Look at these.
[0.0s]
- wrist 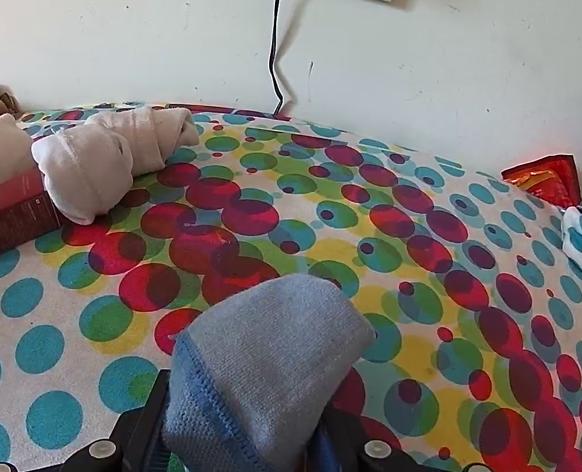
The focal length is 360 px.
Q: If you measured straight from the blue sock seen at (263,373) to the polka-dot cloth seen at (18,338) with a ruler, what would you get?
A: Roughly 11.5 cm in a straight line.
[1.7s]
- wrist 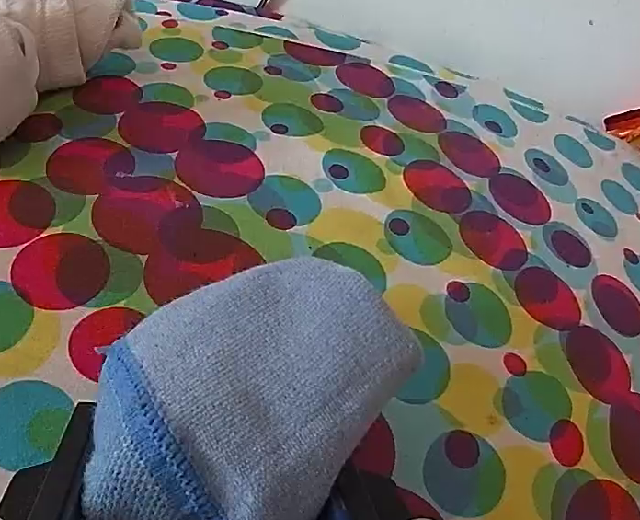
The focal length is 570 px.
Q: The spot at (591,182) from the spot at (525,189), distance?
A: About 5.0 cm apart.
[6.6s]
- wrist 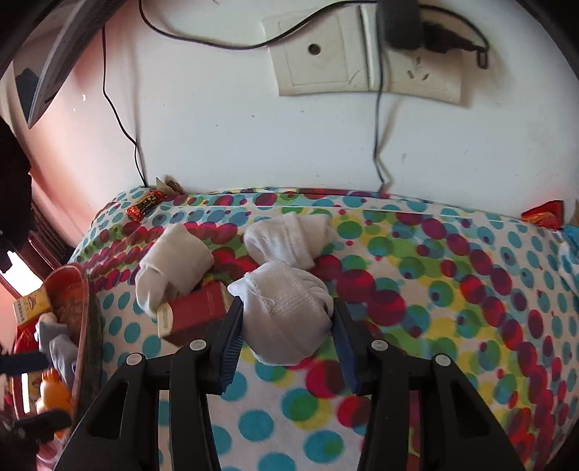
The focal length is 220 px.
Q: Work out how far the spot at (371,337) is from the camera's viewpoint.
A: Around 8.2 cm.
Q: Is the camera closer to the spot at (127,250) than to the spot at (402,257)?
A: nope
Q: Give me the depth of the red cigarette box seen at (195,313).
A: Looks like 14.1 cm.
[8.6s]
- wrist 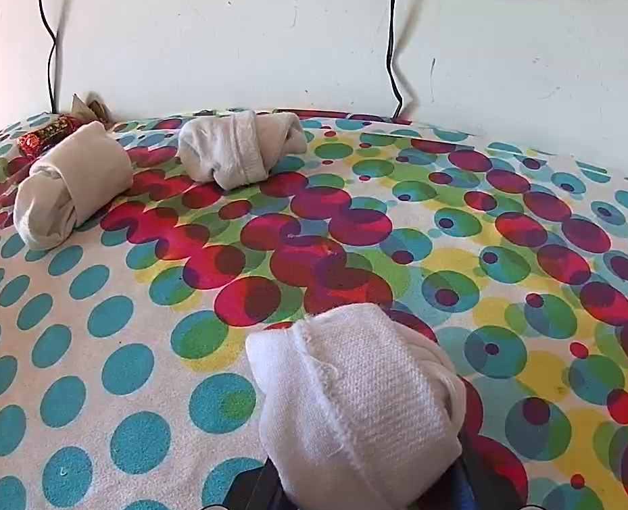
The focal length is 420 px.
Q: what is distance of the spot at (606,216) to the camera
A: That's 19.8 cm.
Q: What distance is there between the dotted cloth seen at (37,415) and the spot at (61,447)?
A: About 2.3 cm, straight-line.
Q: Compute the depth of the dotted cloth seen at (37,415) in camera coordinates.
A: Its depth is about 13.4 cm.
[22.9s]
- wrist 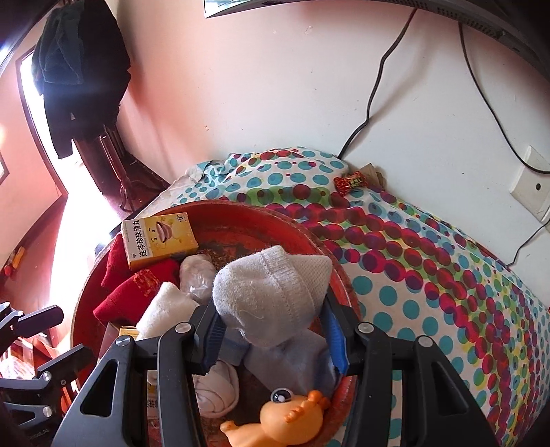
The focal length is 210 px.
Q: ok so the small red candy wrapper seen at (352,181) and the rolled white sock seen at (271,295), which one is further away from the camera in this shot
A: The small red candy wrapper is the more distant one.
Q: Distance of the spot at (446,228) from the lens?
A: Approximately 25.6 cm.
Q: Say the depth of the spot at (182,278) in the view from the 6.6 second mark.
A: Somewhere near 16.8 cm.
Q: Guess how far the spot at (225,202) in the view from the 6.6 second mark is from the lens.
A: 26.9 cm, roughly.
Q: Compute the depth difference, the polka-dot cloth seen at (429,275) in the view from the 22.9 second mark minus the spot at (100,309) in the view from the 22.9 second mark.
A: 6.8 cm behind.
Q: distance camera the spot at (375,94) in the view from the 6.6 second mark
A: 14.7 cm or so.
